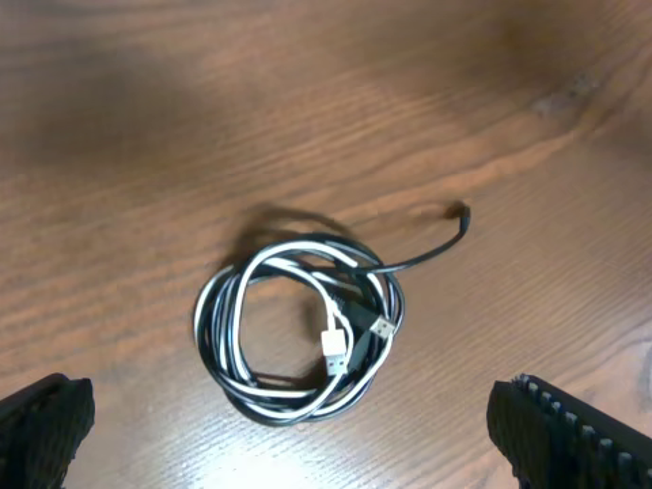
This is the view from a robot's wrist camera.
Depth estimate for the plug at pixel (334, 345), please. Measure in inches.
10.4
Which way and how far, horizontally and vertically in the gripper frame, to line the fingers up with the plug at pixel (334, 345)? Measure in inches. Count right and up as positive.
[+1.0, -3.8]
